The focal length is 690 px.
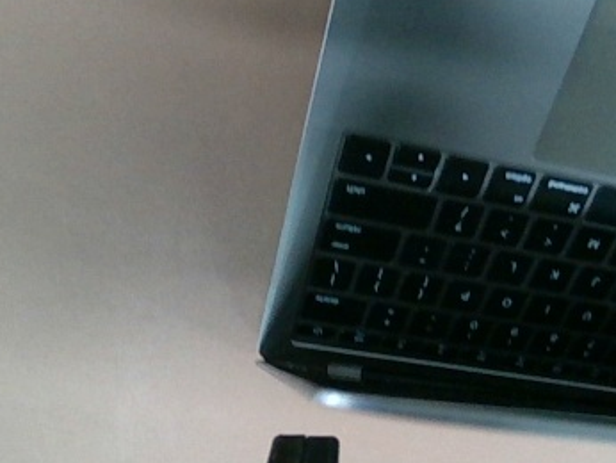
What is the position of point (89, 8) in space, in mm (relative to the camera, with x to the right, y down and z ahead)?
(-72, -74, 231)

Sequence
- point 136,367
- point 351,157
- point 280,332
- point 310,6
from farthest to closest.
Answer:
point 136,367, point 280,332, point 351,157, point 310,6

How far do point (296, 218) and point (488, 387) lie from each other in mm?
130

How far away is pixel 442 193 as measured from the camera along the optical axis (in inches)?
10.32

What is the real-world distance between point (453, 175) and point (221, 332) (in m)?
0.13

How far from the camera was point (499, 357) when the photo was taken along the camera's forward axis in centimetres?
31.1

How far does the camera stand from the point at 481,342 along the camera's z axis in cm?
30.6

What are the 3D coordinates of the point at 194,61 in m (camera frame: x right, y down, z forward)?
(-0.039, -0.059, 0.241)

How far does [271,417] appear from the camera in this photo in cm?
34.3

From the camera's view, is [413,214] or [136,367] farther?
[136,367]

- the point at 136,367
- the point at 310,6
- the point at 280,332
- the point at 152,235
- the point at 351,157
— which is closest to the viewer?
the point at 310,6

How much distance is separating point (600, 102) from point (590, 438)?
195mm

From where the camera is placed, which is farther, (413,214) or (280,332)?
(280,332)

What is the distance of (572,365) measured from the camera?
0.31m

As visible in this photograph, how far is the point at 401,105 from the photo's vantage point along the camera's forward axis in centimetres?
24.3

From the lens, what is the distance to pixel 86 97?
9.83 inches

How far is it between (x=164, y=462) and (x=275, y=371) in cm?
9.4

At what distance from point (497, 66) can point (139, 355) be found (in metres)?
0.20

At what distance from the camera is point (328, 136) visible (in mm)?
251

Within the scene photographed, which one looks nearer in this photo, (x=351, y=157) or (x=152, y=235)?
(x=351, y=157)

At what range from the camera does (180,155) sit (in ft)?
0.86

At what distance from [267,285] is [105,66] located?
4.34 inches

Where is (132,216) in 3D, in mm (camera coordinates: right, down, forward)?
(-69, -6, 278)
